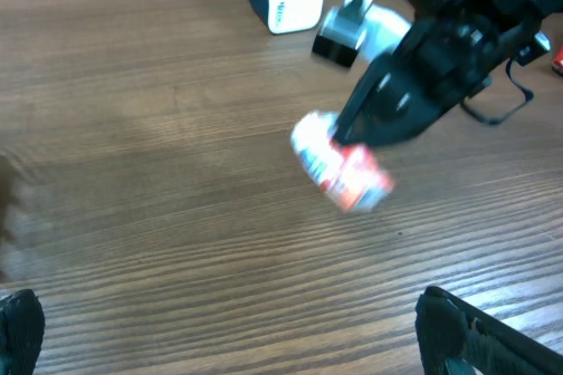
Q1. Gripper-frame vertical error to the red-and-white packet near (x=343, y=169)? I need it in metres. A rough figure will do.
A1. 0.04 metres down

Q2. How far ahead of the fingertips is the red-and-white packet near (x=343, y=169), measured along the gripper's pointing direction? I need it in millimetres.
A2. 170 millimetres

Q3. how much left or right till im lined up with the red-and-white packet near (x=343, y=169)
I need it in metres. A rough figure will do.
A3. 0.08 metres right

